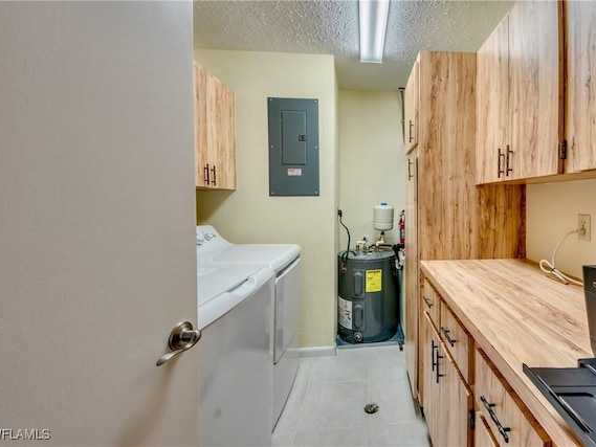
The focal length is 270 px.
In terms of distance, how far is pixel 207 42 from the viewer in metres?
2.14

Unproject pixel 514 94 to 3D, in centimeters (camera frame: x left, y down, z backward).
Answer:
(-95, -56, -113)

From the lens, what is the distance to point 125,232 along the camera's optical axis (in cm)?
53

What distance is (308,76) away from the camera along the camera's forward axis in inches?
89.2

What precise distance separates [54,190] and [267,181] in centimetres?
193

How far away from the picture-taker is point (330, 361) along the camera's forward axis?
2.28 meters

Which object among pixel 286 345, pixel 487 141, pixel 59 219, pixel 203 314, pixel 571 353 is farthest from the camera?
pixel 286 345

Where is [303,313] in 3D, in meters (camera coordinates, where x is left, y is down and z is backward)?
(-0.05, 0.78, -2.35)

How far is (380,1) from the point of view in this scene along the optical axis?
1531 mm

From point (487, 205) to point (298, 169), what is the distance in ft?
4.56

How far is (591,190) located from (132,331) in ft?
5.42

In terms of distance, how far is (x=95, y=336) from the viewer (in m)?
0.47

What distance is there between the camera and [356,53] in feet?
7.14

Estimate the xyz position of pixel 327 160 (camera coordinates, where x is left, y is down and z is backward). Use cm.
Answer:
(-26, -53, -229)

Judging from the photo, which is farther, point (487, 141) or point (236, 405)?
point (487, 141)

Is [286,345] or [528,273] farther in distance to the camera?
[286,345]

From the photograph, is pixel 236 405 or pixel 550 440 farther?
pixel 236 405

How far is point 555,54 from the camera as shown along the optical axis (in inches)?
34.5

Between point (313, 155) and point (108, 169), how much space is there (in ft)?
6.26

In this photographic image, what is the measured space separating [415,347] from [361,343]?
865 mm

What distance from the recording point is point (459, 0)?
5.12 ft

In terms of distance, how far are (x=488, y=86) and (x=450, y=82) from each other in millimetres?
204

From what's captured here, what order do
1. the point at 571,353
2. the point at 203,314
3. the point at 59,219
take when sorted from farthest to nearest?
the point at 203,314
the point at 571,353
the point at 59,219
